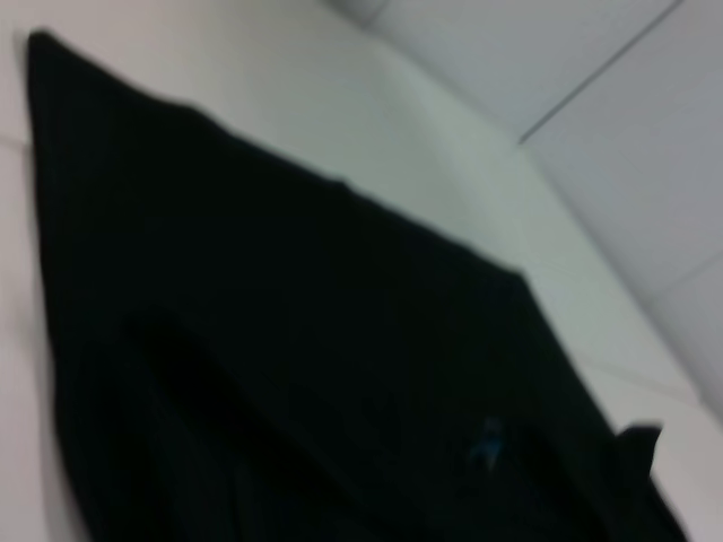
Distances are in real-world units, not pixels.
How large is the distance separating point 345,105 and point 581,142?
22.49 inches

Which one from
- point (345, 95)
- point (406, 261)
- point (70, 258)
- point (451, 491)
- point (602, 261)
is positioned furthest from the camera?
point (602, 261)

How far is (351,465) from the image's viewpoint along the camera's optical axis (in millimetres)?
328

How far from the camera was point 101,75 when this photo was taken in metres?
0.40

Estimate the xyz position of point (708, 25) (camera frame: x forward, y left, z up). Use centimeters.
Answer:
(101.6, -52.0, 36.6)

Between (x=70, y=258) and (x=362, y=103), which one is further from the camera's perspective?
(x=362, y=103)

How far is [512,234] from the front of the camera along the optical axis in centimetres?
79.1

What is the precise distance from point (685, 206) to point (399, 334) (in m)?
0.72

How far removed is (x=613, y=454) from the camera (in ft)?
1.82

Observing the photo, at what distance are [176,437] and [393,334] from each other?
0.20 metres

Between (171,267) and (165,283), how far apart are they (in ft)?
0.05

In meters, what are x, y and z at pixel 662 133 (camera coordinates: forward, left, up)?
(1.038, -0.461, 0.211)

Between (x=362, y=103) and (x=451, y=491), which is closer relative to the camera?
(x=451, y=491)

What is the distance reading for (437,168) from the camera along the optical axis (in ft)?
2.50

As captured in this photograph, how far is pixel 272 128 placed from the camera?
53.2 cm

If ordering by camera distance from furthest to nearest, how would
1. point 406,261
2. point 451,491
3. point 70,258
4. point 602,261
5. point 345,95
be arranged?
1. point 602,261
2. point 345,95
3. point 406,261
4. point 451,491
5. point 70,258

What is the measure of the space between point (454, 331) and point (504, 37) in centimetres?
69.8

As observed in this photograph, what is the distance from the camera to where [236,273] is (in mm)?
368

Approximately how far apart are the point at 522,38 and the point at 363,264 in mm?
728

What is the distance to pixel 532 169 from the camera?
3.614 feet

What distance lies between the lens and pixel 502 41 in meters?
1.06

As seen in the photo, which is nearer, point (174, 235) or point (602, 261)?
point (174, 235)

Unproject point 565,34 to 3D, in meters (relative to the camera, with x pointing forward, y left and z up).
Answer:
(1.065, -0.324, 0.369)
